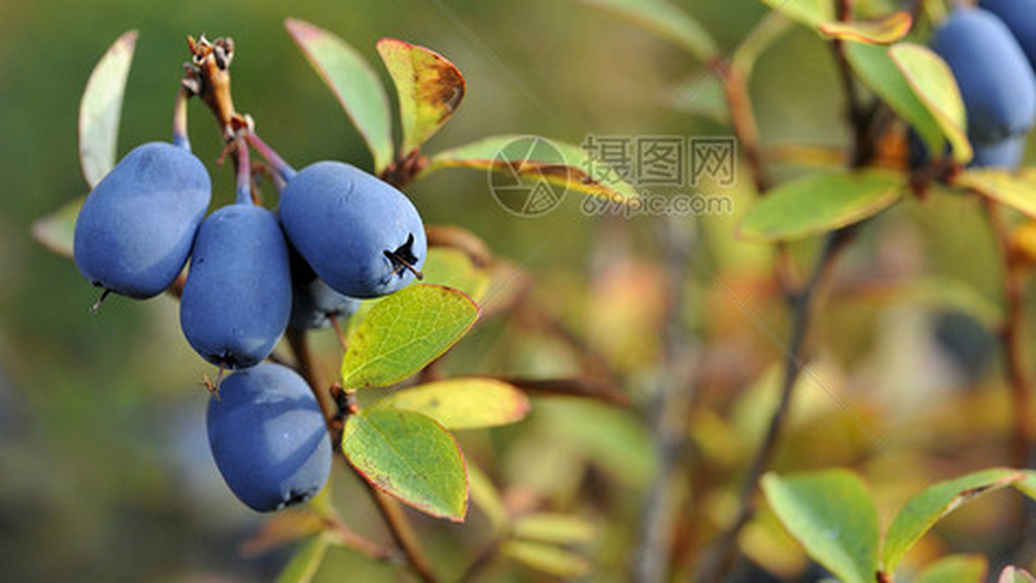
Tell me the distance from the viewpoint to the blueberry seen at (238, 288). In m, please. Just the number. 0.131
Say the depth of the cluster of blue berries seen at (253, 288). In m, please. Just the number. 0.132
From where the camera sits, does the surface at (358, 266) lie nearer than the surface at (997, 122)? Yes
From the camera, how far is the green leaf seen at (538, 164) (m)? Just the number. 0.143
how far away is the surface at (471, 390) from the camera in this shot
In m, please. Just the number. 0.154
